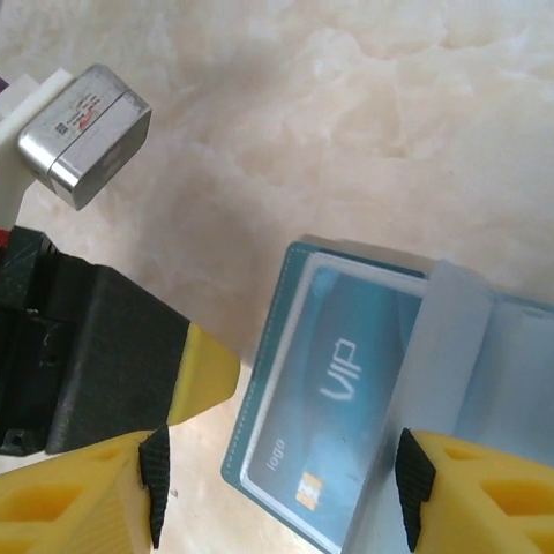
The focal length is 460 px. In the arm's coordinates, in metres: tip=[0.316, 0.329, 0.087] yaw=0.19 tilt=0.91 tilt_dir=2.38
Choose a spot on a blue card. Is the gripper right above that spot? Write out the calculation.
Blue card: pixel (332, 392)
Where the gripper would land: (413, 430)
Offset right in the image ≈ -0.022 m
Offset up in the image ≈ 0.012 m
Image right, in the arm's axes = (cos(yaw), sin(yaw)) = (cos(0.19), sin(0.19)) = (0.982, 0.189)
Image up, in the arm's axes = (-sin(yaw), cos(yaw)) = (-0.189, 0.982)
Move = offset right × image right + offset up × image up = -0.022 × (0.982, 0.189) + 0.012 × (-0.189, 0.982) = (-0.024, 0.008) m
Goal = tip + move = (0.316, 0.329) + (-0.024, 0.008) = (0.292, 0.337) m
Length of the move = √((-0.024)² + 0.008²) = 0.025 m
Lined up (within 0.02 m)? 0.025 ≥ 0.02, so no
